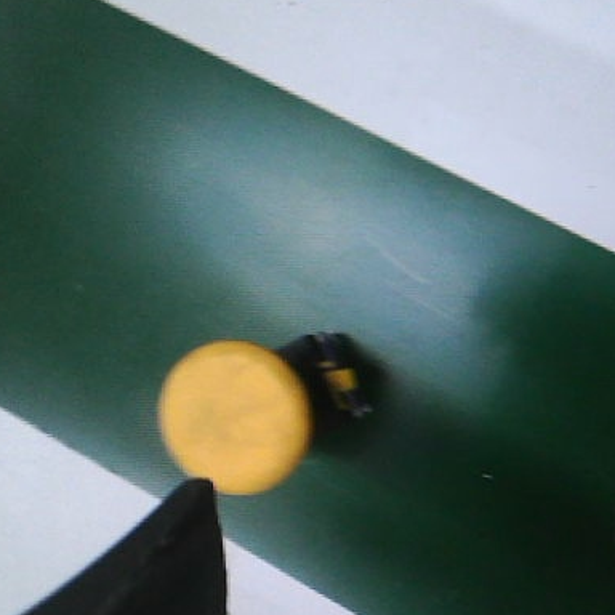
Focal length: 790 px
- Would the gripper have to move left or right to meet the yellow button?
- left
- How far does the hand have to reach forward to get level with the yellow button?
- 3.1 inches
